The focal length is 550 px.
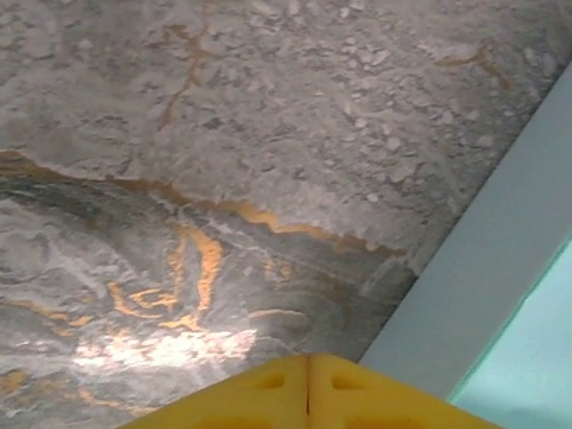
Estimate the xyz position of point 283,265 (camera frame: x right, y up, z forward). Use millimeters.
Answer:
(-1, -12, 127)

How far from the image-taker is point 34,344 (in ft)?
0.387

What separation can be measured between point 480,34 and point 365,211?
1.90 inches

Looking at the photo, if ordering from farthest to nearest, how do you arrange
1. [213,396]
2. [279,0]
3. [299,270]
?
[299,270]
[279,0]
[213,396]

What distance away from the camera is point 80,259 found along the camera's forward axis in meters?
0.114

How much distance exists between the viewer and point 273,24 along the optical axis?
109 mm

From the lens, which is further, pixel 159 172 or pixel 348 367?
pixel 159 172

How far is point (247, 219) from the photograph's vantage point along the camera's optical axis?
0.398ft

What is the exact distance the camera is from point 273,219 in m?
0.123

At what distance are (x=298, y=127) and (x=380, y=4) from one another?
3.1 centimetres

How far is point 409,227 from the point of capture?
13.3cm

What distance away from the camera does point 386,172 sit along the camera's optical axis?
4.98 inches

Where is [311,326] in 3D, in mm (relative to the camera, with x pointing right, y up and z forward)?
(6, -27, 135)

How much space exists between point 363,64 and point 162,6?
0.143 feet

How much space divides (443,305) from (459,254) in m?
0.014

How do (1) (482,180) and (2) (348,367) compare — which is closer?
(2) (348,367)

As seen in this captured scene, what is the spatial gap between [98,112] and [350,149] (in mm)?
54

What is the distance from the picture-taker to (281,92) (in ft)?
0.373

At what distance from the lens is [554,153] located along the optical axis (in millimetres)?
115

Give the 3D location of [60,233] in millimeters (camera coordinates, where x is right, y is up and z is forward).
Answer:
(-46, -4, 112)

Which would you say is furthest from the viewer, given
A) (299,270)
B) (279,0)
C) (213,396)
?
(299,270)

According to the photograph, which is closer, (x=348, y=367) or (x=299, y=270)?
(x=348, y=367)

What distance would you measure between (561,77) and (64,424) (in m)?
0.142
